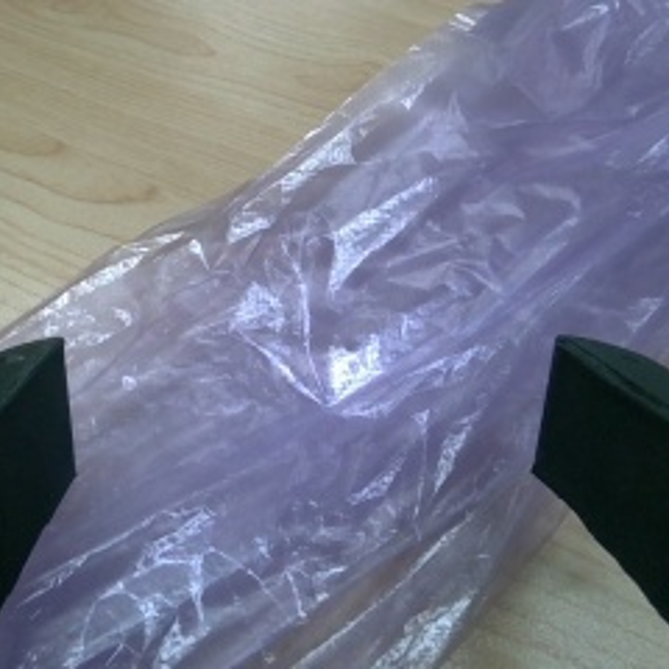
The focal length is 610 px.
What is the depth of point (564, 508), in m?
0.111
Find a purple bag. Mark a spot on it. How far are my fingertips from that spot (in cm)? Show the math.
Where the fingertips would meet: at (302, 381), depth ≈ 11.2 cm
Purple bag: at (391, 347), depth ≈ 13.0 cm
Ahead = object depth − fingertip depth = 13.0 − 11.2 = 1.8 cm
Right of the fingertips ≈ 2.1 cm
Down from the fingertips ≈ -0.6 cm
Total distance = √(ahead² + right² + down²) = √(1.8² + 2.1² + (-0.6)²) = 2.8 cm
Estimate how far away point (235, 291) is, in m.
0.140
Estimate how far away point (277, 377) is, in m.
0.128
